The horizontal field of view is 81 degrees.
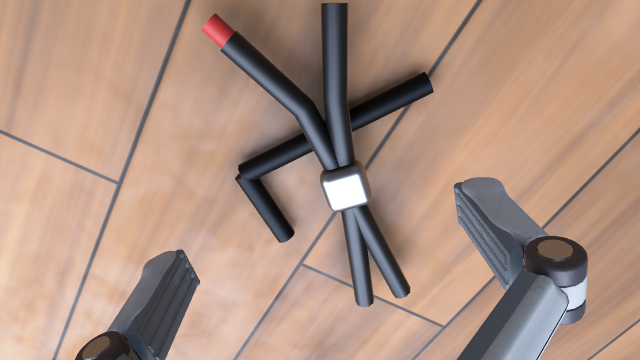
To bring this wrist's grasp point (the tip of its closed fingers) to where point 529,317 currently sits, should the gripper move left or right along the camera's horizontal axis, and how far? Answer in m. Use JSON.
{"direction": "right", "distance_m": 0.040}

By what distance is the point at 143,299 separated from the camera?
108mm

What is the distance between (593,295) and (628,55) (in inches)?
6.48

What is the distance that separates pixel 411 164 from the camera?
217 mm

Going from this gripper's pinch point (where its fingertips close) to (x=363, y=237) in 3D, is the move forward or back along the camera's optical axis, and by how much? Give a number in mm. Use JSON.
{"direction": "forward", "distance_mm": 85}

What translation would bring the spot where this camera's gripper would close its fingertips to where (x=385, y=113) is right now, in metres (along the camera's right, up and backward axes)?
(0.034, 0.052, -0.064)

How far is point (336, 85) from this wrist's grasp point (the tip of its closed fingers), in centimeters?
7.7

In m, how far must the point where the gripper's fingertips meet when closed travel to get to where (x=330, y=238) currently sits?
0.11

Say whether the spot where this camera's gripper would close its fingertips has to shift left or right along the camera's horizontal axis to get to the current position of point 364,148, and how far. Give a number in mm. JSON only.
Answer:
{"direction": "right", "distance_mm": 26}

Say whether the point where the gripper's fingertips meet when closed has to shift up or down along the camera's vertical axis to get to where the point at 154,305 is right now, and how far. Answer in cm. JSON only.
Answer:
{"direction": "down", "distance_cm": 1.7}

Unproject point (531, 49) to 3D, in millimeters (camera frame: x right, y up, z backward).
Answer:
(106, 66, -189)

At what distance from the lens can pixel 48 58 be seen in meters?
0.19

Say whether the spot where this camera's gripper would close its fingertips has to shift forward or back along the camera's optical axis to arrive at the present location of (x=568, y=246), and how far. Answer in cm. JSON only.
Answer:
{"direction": "back", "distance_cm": 4.7}

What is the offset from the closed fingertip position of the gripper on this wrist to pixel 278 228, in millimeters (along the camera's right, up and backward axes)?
(-24, -10, -94)

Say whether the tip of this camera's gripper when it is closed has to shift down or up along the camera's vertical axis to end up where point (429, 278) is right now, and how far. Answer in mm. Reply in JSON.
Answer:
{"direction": "down", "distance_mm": 48}

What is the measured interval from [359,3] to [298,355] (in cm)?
24.6

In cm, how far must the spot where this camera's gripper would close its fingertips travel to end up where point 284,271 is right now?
13.2

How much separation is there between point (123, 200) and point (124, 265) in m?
0.05

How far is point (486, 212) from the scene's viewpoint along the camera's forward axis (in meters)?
0.10

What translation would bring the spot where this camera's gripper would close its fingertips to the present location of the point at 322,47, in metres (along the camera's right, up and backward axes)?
(0.002, 0.078, -0.042)
